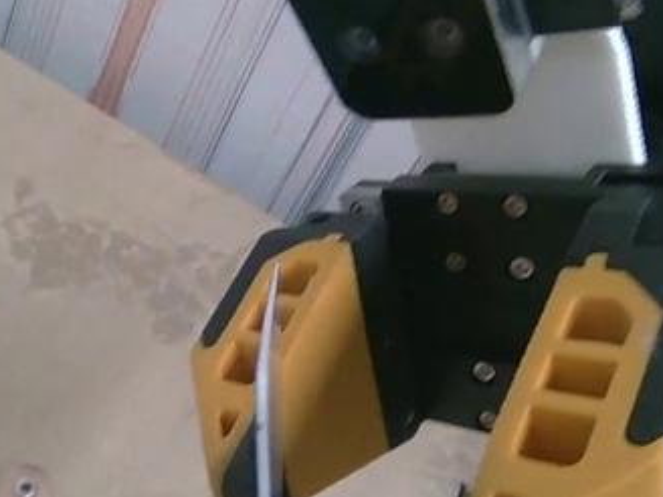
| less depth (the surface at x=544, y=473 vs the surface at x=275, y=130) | The surface at x=544, y=473 |
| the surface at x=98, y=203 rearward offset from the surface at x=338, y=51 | 41 centimeters |
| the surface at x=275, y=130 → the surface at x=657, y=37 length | 54 centimeters |
